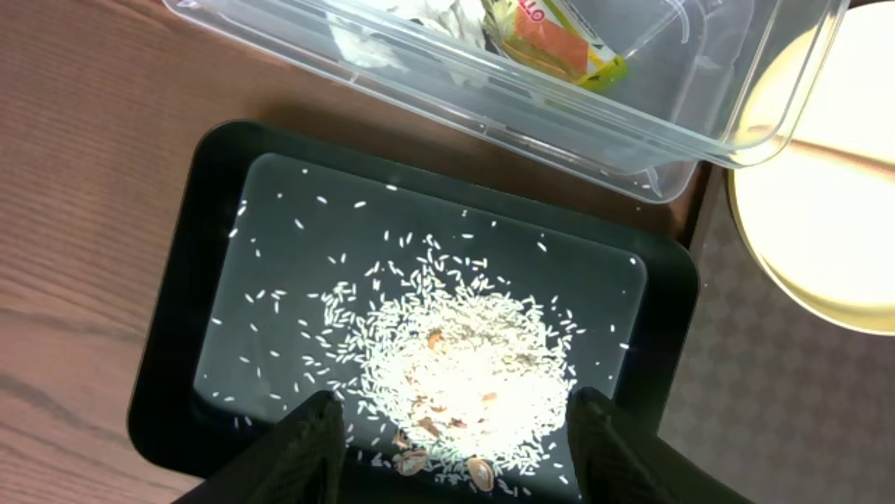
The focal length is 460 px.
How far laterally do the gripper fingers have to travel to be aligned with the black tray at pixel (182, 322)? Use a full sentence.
Taken left-right from the claw, the black tray at pixel (182, 322) is located 15.3 centimetres to the left.
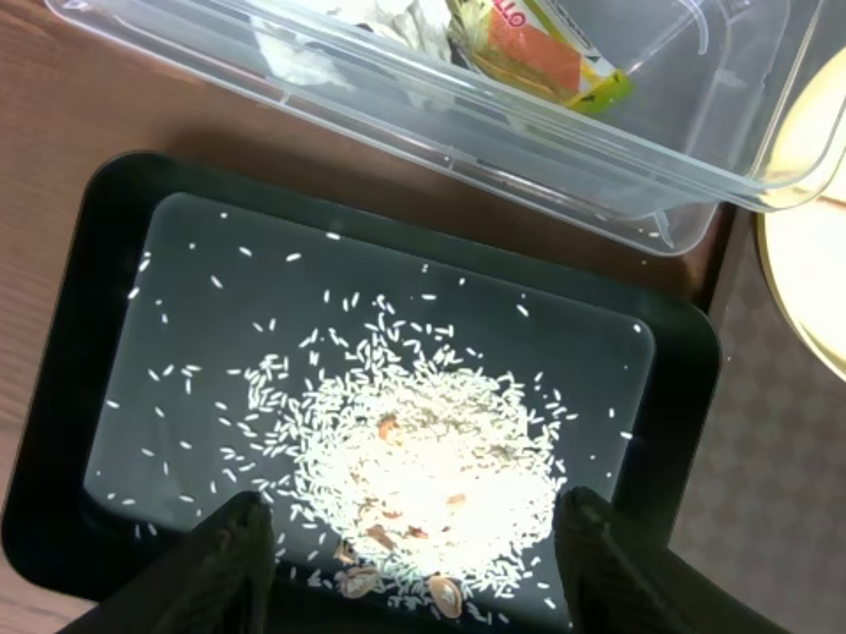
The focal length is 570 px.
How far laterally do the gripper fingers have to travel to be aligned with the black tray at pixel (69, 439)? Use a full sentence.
Taken left-right from the claw, the black tray at pixel (69, 439) is located 15.5 centimetres to the left.
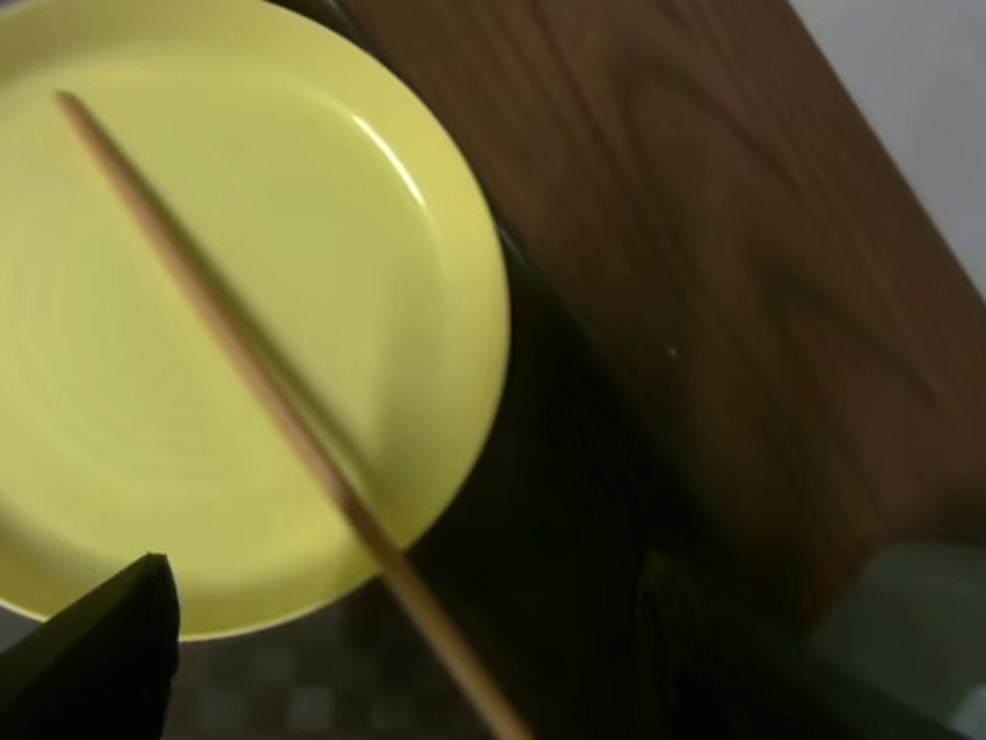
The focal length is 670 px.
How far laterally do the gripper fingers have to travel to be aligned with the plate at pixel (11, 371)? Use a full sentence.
Taken left-right from the claw, the plate at pixel (11, 371) is located 10.6 centimetres to the left.
